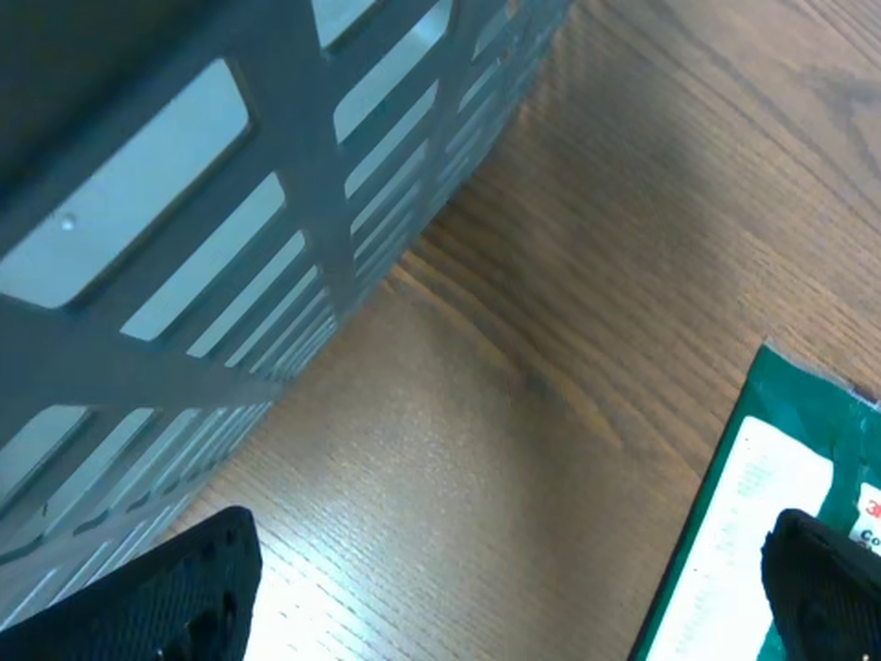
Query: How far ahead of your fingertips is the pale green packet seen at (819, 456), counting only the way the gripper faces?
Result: Approximately 175 millimetres
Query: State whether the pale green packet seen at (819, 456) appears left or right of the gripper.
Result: Right
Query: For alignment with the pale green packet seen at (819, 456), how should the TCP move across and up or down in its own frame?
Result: Right by 161 millimetres, down by 119 millimetres
